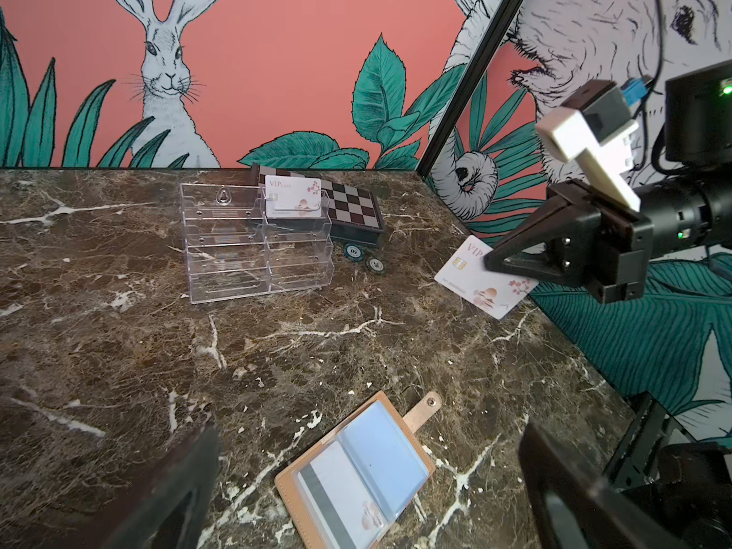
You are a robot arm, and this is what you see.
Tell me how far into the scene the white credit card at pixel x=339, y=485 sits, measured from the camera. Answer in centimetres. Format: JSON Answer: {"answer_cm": 32.3}
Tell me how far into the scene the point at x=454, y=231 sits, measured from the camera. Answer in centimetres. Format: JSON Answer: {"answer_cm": 75.2}
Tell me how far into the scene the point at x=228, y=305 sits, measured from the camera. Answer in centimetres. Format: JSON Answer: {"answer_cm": 41.1}
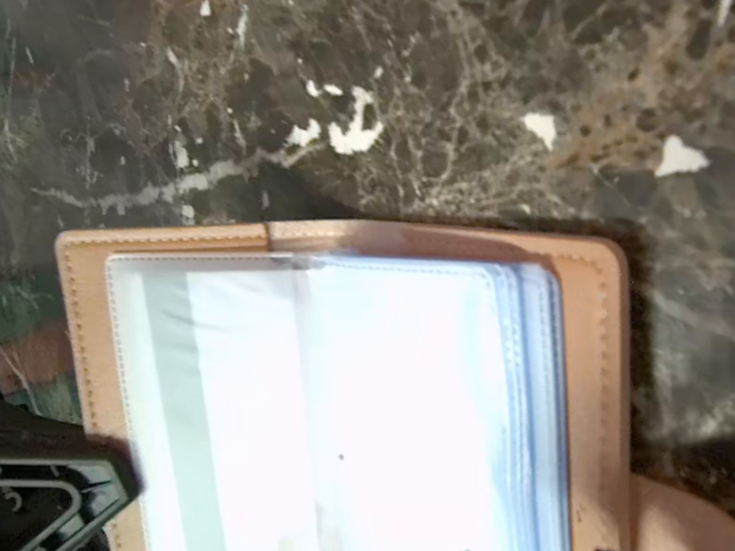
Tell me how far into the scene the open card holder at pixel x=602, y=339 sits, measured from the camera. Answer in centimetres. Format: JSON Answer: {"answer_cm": 9.8}
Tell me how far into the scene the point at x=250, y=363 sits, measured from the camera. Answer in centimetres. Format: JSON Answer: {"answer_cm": 16.2}
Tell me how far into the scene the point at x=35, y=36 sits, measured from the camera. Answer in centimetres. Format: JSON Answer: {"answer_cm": 33.7}
